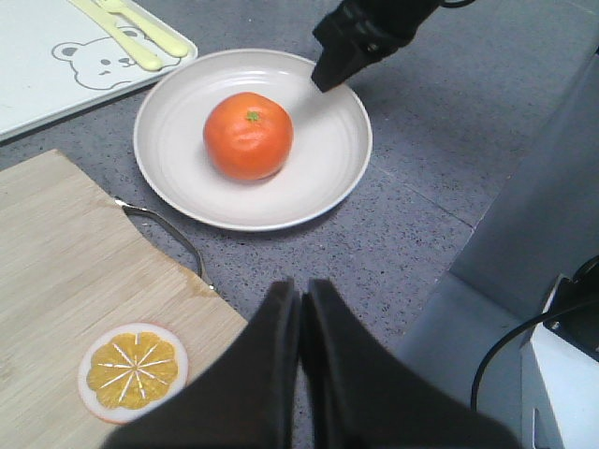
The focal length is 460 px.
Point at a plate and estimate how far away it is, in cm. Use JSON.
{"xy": [323, 168], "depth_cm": 42.4}
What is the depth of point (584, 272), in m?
0.485
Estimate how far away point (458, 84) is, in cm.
57.5
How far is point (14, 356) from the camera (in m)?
0.253
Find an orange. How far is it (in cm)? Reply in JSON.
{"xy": [248, 130], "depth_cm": 35.8}
